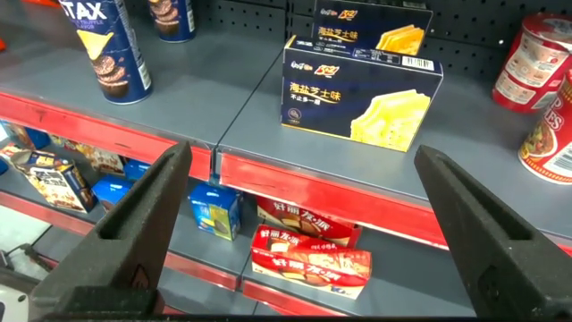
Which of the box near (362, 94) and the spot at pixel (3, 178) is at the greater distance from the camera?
The spot at pixel (3, 178) is farther.
